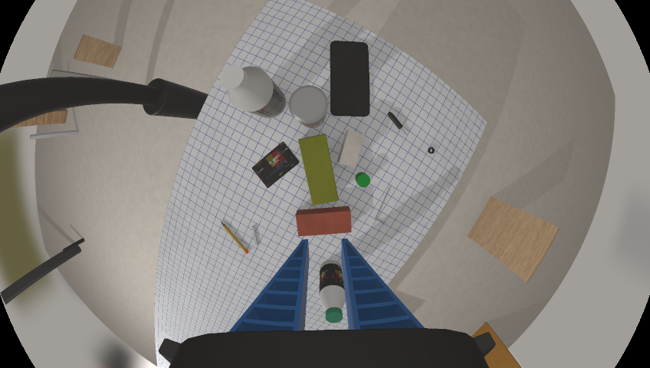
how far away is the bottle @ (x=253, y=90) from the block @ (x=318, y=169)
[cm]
18.0 cm.

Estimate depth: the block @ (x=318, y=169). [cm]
37.4 cm.

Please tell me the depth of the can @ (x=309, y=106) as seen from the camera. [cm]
26.8 cm.

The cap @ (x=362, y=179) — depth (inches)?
15.8 in.

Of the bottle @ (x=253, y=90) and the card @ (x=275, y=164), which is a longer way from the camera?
The card.

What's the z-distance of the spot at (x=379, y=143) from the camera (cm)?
41.2 cm.

